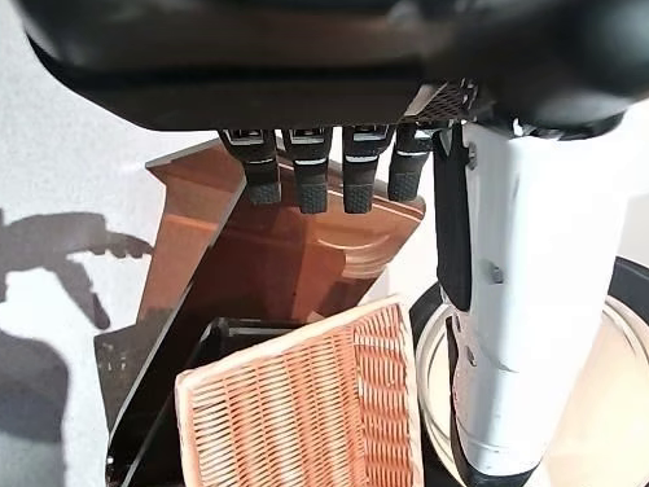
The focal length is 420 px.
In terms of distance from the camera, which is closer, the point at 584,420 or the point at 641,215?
the point at 584,420

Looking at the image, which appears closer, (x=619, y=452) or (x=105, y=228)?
(x=619, y=452)

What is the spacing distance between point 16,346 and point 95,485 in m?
0.204

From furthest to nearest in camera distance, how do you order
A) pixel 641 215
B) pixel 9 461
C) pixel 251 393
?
pixel 641 215
pixel 9 461
pixel 251 393

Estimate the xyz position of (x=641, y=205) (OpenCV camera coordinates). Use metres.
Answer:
(1.114, -0.134, 1.425)

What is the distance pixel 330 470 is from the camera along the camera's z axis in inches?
16.49

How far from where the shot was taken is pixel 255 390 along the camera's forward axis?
13.33 inches

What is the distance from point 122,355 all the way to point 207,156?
307 millimetres

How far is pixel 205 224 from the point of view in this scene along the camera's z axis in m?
0.688

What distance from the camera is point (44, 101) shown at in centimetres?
55.0

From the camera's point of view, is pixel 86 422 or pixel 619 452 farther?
pixel 86 422

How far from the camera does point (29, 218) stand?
528mm

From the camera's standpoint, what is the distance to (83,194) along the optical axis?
1.874 feet

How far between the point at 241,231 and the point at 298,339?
14.4 centimetres

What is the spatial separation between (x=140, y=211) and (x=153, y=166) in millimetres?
70

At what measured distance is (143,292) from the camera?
0.611 meters

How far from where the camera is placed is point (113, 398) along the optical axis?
57.1 cm

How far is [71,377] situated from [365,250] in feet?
1.342

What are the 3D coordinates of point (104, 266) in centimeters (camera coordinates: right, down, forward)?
(-30.1, 3.1, 58.0)

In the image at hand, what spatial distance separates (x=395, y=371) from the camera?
16.83 inches

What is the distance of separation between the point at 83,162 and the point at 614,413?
695 millimetres

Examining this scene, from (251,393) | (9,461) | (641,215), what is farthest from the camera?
(641,215)

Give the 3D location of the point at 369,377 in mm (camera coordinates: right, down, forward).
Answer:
(49, 142, 441)
